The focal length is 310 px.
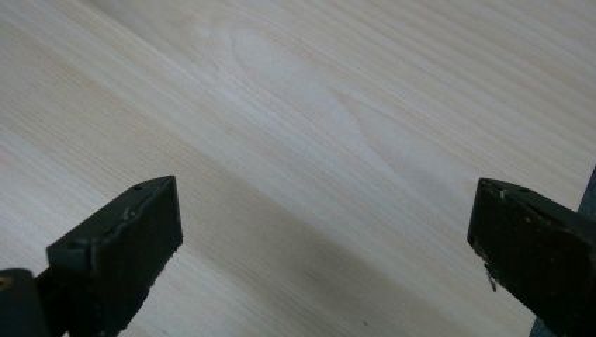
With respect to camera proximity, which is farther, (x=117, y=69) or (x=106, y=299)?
(x=117, y=69)

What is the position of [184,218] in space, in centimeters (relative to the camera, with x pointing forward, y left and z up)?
(14.9, 5.5, -2.5)

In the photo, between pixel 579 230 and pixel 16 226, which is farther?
pixel 16 226

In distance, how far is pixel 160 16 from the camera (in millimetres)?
176

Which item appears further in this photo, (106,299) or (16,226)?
(16,226)

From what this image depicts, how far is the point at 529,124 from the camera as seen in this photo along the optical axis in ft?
0.58

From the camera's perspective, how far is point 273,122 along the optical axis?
165 mm

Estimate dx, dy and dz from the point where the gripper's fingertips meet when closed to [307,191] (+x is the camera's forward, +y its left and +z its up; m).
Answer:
(0.044, 0.004, -0.005)

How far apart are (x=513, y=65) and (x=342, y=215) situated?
0.14 m

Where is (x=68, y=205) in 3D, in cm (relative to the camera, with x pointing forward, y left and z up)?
(14.6, 11.1, -1.8)

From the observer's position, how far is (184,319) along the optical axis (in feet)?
0.45

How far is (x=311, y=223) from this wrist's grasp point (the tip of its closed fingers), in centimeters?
4.6

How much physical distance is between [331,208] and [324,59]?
0.282 feet

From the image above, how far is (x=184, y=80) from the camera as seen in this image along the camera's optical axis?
0.17m

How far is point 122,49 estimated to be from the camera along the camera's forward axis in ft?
0.55

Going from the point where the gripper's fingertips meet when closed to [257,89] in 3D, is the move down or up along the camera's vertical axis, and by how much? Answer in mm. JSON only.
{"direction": "up", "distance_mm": 50}

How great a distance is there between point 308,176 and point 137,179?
8.6 centimetres

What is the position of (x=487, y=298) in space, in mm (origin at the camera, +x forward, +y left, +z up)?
(150, -94, -64)

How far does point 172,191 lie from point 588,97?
23.7 cm

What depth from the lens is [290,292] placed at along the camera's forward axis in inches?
5.67

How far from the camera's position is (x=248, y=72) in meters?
0.17

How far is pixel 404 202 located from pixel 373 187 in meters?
0.02

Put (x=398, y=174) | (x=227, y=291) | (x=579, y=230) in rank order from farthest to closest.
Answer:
(x=398, y=174) > (x=227, y=291) > (x=579, y=230)

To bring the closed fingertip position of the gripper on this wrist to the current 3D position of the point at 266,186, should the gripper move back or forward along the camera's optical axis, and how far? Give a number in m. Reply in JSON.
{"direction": "forward", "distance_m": 0.044}

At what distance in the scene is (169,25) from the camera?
0.17 m

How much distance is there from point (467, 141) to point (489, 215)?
0.10 meters

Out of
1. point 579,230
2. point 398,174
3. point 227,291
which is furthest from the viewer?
point 398,174
